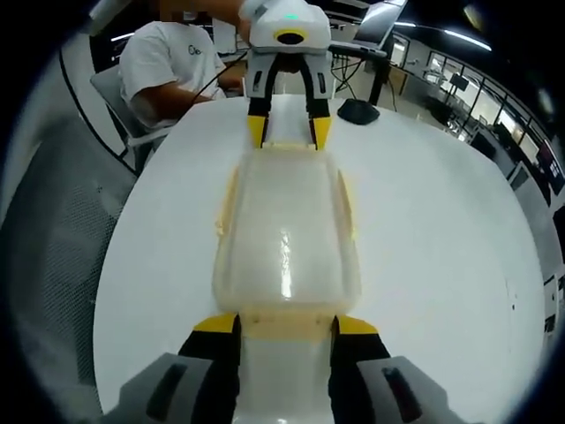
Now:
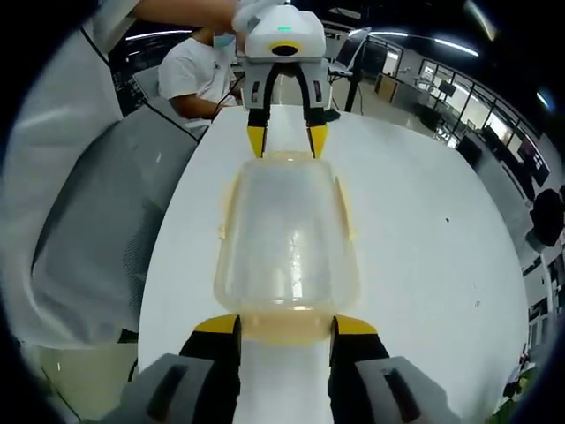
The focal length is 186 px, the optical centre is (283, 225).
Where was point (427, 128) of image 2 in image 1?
[439, 122]
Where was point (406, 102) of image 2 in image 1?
[416, 95]
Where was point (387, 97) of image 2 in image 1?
[397, 89]
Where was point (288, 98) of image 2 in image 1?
[291, 88]
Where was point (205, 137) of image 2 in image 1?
[145, 168]
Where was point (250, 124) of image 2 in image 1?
moved
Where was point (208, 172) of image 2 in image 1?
[132, 271]
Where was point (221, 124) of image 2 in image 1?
[176, 138]
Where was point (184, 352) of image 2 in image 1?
on the gripper
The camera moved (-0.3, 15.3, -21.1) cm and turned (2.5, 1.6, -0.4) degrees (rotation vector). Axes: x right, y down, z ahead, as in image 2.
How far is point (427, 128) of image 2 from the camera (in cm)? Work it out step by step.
Same point in image 1: (439, 122)
Lens distortion: too large to triangulate
Estimated depth ≈ 294.5 cm
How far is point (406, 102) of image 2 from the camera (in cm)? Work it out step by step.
Same point in image 1: (416, 95)
Lens distortion: too large to triangulate
Estimated depth ≈ 315.6 cm
